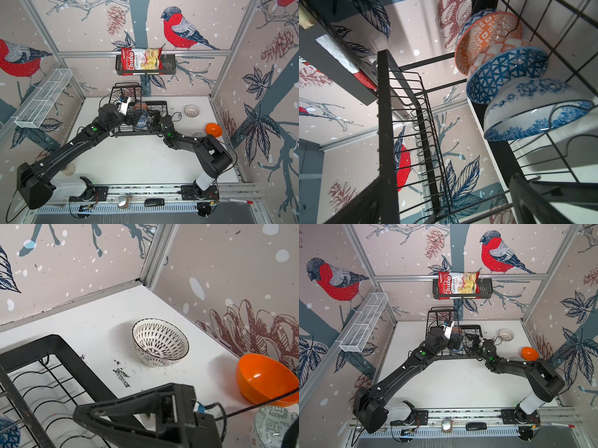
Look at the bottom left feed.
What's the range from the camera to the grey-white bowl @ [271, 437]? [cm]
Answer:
53.6 centimeters
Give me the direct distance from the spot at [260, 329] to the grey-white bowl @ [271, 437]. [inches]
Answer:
11.0 inches
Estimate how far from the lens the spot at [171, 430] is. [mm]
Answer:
179 millimeters
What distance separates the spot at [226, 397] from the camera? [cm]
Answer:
61.1 centimeters
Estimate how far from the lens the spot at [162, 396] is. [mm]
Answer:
211 millimeters
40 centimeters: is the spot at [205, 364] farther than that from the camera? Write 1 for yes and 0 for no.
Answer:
1
